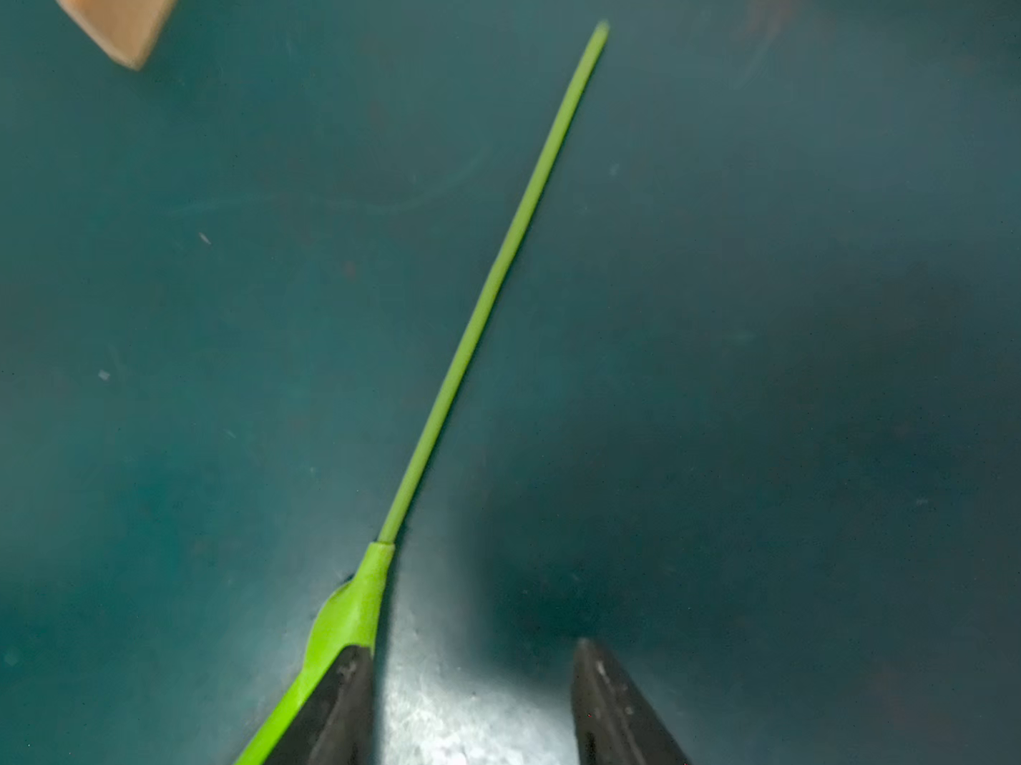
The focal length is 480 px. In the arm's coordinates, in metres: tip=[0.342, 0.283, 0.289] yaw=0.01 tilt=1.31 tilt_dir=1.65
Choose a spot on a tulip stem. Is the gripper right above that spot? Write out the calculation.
Tulip stem: pixel (492, 283)
Going straight down, the gripper lands at: (529, 760)
Gap right in the image ≈ 0.011 m, ignoring height (the point only appears left of the landing spot because of the viewpoint)
Gap up in the image ≈ 0.093 m
Image right, in the arm's axes = (cos(yaw), sin(yaw)) = (cos(0.01), sin(0.01)) = (1.000, 0.010)
Image up, in the arm's axes = (-sin(yaw), cos(yaw)) = (-0.010, 1.000)
Move = gap right * image right + gap up * image up = 0.011 * (1.000, 0.010) + 0.093 * (-0.010, 1.000) = (0.010, 0.093) m
New position = tip + move = (0.342, 0.283) + (0.010, 0.093) = (0.352, 0.376) m
Distance to move = sqrt(0.010^2 + 0.093^2) = 0.094 m
Lined up (within 0.02 m)? 0.094 >= 0.02, so no
